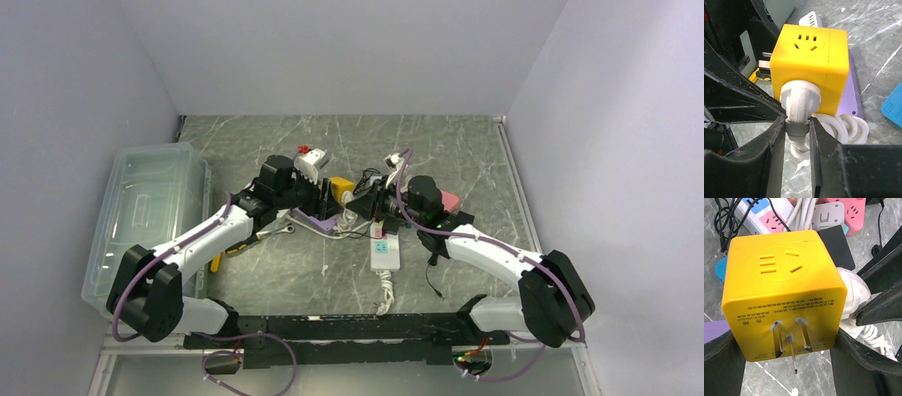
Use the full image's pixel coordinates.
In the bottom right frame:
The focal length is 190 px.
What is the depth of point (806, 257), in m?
0.101
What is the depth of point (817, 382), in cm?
31.1
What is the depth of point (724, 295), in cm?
8.4
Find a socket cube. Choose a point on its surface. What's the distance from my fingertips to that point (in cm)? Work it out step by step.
Where the fingertips would meet: at (790, 326), depth ≈ 14.9 cm
Socket cube: at (784, 277), depth ≈ 9.1 cm
Forward = object depth - fingertip depth = 9.1 - 14.9 = -5.8 cm
Right of the fingertips ≈ -0.1 cm
Down from the fingertips ≈ -3.1 cm
Total distance = √(forward² + right² + down²) = √((-5.8)² + (-0.1)² + (-3.1)²) = 6.6 cm
